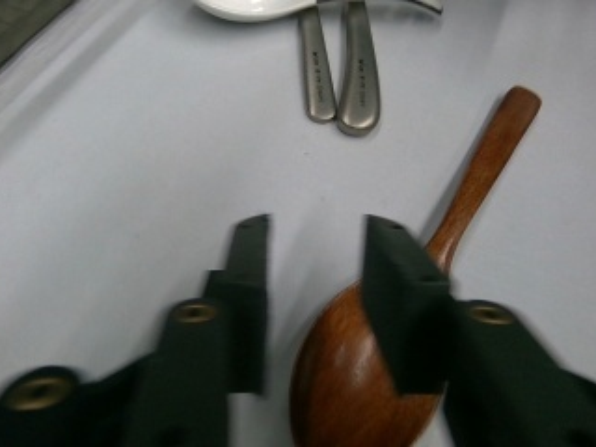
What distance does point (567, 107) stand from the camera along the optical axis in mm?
197

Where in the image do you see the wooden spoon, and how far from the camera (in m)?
(483, 168), 0.168 m

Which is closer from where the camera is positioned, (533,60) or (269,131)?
(269,131)

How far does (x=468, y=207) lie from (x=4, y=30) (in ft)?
0.647

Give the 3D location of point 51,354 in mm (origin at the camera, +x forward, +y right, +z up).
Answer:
(119, -75, -40)

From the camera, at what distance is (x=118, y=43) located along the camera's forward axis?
0.178m

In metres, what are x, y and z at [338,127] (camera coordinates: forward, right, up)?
(0.173, 0.017, 0.041)

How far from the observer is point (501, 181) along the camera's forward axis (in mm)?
172

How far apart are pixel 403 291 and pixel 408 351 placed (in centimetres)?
1.1

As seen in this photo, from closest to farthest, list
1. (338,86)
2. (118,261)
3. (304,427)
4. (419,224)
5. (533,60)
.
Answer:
(304,427) → (118,261) → (419,224) → (338,86) → (533,60)

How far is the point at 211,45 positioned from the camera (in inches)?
7.30

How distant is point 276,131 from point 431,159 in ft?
0.217

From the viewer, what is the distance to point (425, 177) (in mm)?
168

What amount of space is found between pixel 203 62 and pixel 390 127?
0.088 metres

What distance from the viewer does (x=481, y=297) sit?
0.483ft

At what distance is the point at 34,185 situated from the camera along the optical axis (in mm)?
143

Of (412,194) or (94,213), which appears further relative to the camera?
(412,194)

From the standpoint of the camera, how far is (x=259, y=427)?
0.111 meters
